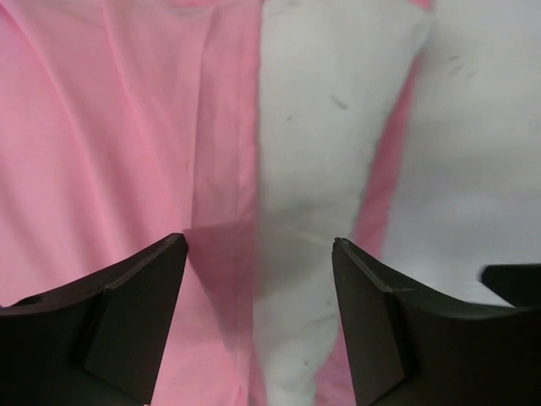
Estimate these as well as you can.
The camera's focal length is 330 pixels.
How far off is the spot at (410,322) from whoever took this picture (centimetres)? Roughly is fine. Estimated at 7cm.
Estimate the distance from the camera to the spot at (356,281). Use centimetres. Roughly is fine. Somewhere near 11cm.
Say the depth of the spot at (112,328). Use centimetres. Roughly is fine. Its depth is about 8cm.
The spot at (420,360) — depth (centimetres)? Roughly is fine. About 6cm from the camera.
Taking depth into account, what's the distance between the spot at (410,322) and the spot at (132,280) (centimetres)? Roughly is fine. About 7cm apart.
